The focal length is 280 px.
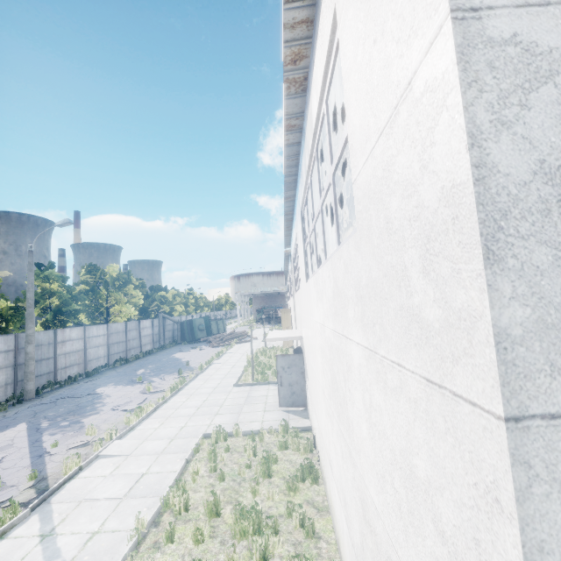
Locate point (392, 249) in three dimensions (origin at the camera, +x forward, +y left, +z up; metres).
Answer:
(1.62, -0.65, 0.18)

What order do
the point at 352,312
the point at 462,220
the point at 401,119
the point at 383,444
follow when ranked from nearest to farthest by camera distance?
the point at 462,220, the point at 401,119, the point at 383,444, the point at 352,312

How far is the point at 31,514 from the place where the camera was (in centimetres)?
637

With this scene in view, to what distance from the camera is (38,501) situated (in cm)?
664

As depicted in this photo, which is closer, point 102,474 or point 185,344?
point 102,474

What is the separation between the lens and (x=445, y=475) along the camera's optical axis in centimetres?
121

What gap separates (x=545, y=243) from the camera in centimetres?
90

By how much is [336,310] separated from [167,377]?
61.0 ft

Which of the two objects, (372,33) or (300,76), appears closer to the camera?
(372,33)

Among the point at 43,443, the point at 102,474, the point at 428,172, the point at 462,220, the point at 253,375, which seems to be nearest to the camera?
the point at 462,220

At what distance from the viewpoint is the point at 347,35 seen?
2211mm

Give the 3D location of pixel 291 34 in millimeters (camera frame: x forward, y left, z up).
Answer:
(3781, -148, 3315)

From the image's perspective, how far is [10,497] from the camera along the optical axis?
7008 mm

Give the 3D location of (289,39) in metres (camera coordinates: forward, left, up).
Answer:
(3.85, -0.13, 3.30)

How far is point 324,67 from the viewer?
3.21 meters

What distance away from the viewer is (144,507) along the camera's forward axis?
634cm

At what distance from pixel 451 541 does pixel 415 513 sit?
1.28 feet

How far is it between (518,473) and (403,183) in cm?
122

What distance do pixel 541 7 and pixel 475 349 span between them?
3.95 ft

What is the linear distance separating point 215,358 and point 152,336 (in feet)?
44.7

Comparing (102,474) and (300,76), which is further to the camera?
(102,474)

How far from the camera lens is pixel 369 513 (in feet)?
8.45

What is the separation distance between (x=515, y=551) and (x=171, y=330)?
1641 inches
